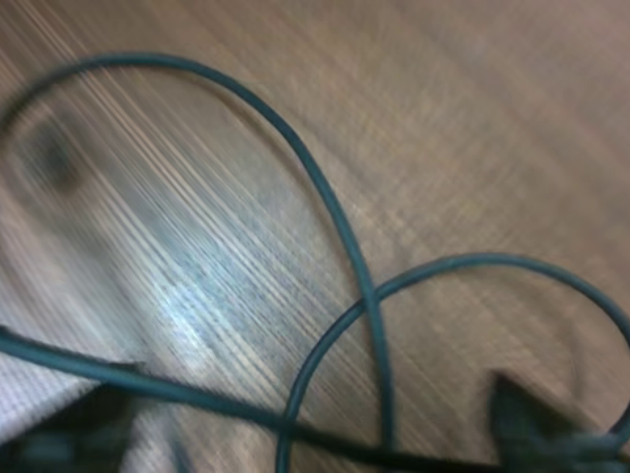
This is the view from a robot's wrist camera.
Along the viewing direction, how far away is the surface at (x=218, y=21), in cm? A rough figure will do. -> 19 cm
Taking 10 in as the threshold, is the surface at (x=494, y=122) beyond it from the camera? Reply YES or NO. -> NO
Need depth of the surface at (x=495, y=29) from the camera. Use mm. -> 205 mm
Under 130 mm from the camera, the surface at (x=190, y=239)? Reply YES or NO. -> NO
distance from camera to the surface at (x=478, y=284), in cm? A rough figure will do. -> 17 cm
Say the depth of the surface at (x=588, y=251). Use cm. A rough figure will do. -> 17 cm
